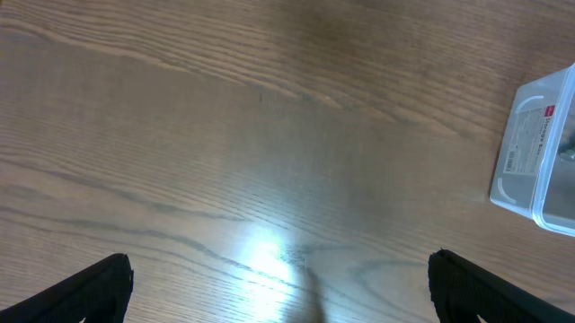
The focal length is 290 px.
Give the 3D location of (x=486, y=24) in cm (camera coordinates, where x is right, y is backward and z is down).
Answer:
(26.7, -39.1, -18.7)

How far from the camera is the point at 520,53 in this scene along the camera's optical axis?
39.1cm

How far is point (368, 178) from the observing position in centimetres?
40.3

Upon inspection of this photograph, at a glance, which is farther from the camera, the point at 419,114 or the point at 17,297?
the point at 17,297

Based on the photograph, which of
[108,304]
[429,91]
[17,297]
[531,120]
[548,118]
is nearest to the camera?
[108,304]

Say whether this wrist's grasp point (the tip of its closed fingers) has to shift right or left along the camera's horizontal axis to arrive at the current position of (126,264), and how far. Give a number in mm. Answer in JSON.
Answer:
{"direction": "left", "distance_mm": 51}

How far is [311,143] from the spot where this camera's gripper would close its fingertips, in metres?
0.316

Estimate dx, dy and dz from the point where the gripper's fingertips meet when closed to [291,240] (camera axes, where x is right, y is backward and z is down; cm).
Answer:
(0.4, -31.4, 7.7)

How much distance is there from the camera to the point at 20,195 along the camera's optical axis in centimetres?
42.1

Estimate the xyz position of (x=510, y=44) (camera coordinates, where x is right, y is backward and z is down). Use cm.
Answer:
(30.0, -39.1, -16.0)

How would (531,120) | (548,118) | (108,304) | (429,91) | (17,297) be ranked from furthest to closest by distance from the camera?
(17,297), (429,91), (531,120), (548,118), (108,304)

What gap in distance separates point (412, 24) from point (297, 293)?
0.406 metres

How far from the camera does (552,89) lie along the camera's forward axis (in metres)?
0.318

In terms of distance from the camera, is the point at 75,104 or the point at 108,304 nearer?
the point at 108,304

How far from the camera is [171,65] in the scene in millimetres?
407

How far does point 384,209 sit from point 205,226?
25.2 cm

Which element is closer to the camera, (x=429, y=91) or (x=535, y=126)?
(x=535, y=126)

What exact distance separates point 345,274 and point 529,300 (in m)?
0.371

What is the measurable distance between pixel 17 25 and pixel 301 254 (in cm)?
51.8

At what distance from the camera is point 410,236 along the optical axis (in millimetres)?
404

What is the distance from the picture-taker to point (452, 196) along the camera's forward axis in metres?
0.400

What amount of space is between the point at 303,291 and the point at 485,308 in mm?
374

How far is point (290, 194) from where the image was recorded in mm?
407

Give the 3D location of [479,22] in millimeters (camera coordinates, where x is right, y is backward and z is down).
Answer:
(258, -391, -189)

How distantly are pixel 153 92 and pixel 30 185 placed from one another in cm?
22.7

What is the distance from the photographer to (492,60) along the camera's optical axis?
39.2 cm

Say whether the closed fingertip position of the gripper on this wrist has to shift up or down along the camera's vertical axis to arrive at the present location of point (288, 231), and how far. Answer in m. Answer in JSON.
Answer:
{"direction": "down", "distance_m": 0.064}
